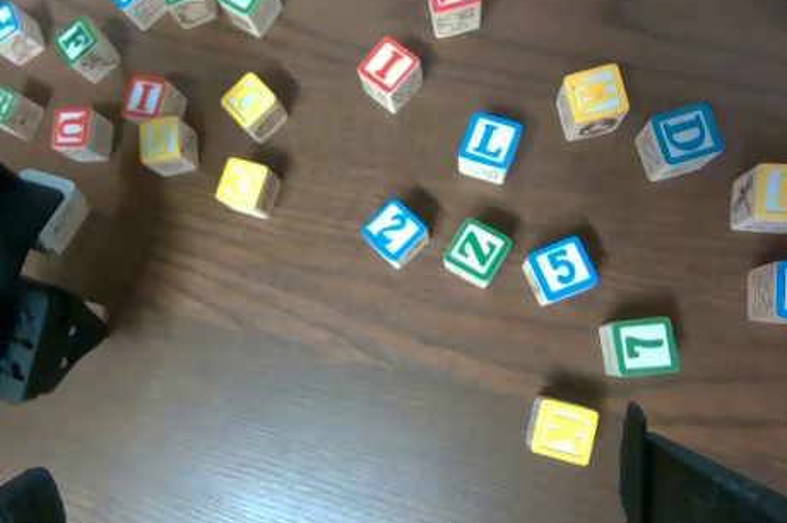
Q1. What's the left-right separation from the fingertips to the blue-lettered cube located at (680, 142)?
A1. 19.7 centimeters right

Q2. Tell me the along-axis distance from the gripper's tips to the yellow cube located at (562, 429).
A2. 17.4 centimeters

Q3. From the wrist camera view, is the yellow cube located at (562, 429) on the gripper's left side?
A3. Nope

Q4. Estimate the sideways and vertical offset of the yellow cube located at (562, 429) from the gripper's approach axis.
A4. 13.0 centimeters right / 12.4 centimeters down

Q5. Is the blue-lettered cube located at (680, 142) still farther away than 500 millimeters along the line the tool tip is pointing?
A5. Nope

